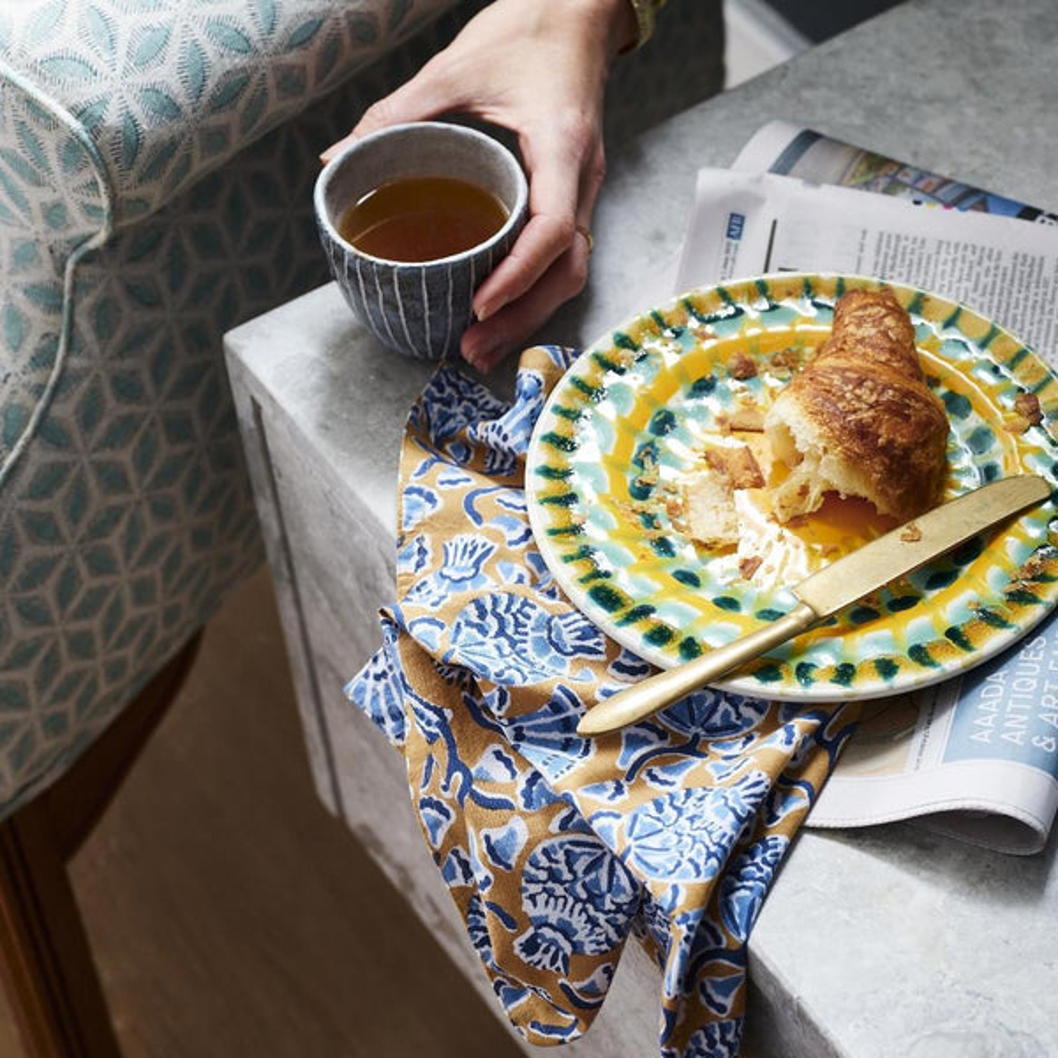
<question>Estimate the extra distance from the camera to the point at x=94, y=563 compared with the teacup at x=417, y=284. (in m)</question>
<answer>0.150 meters</answer>
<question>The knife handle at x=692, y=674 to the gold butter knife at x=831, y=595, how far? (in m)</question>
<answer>0.066 meters</answer>
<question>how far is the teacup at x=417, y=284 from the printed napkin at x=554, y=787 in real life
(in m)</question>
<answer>0.229 meters</answer>
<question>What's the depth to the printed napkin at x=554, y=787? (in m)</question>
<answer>0.799 meters</answer>
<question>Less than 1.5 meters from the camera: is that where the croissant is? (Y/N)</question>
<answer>Y</answer>
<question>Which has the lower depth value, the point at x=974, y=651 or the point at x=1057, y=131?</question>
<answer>The point at x=974, y=651</answer>
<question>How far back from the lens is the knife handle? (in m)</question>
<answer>0.783 meters</answer>
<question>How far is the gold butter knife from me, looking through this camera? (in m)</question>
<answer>0.800 meters</answer>
